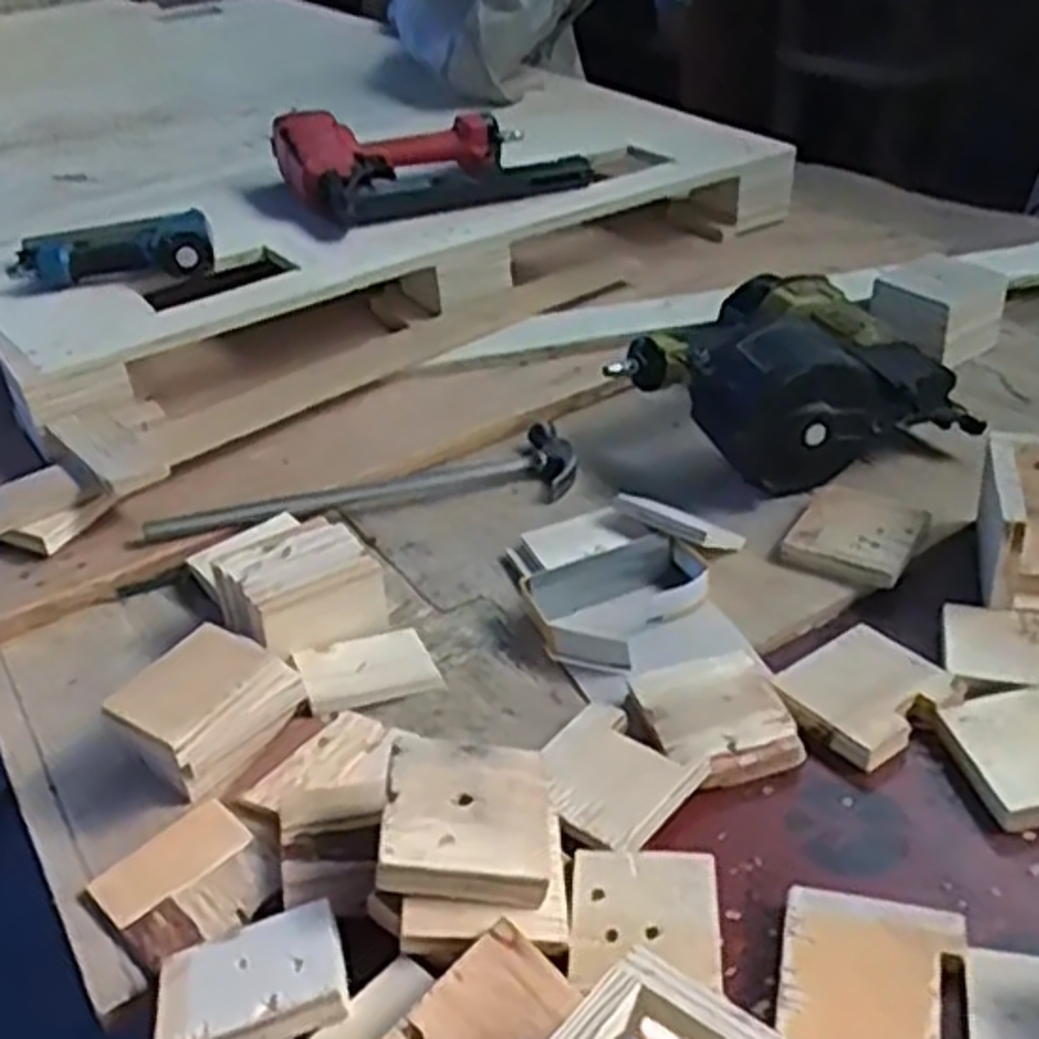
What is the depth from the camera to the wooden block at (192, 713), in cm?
72.3
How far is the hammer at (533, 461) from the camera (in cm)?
96.4
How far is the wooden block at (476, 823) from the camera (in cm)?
60.7
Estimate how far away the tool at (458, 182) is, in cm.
130.6
